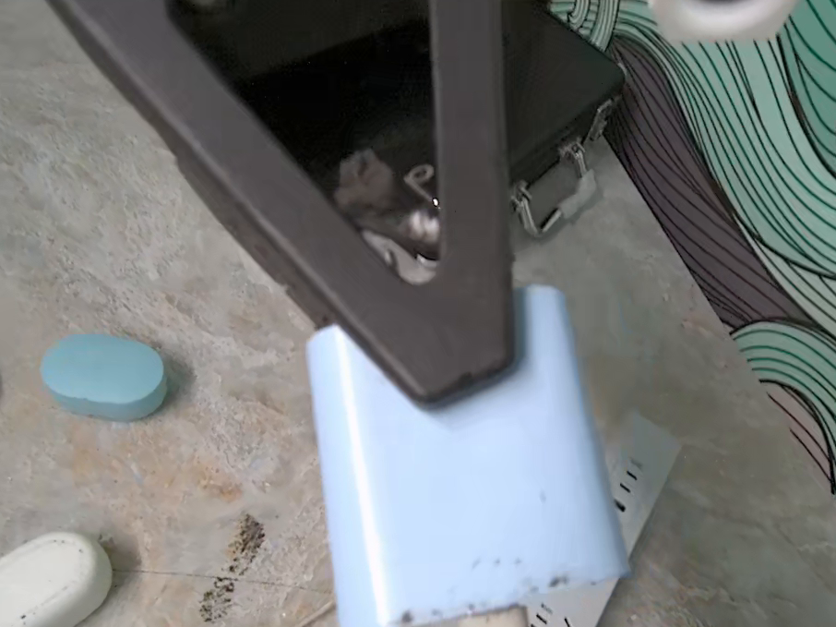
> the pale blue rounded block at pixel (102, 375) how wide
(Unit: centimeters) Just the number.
4.5
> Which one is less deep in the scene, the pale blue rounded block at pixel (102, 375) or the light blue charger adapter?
light blue charger adapter
